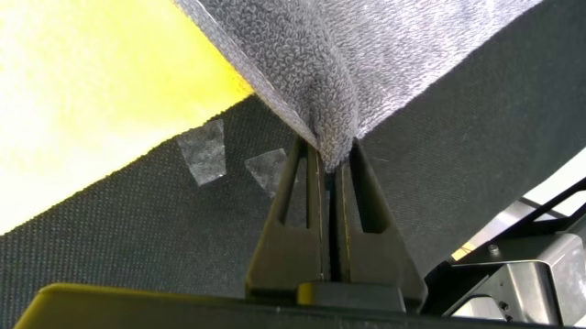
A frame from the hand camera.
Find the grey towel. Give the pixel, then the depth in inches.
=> (331,82), 5.1 in
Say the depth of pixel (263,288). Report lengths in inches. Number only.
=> 3.0
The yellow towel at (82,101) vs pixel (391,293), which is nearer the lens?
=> pixel (391,293)
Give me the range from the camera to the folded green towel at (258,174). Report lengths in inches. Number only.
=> folded green towel not visible
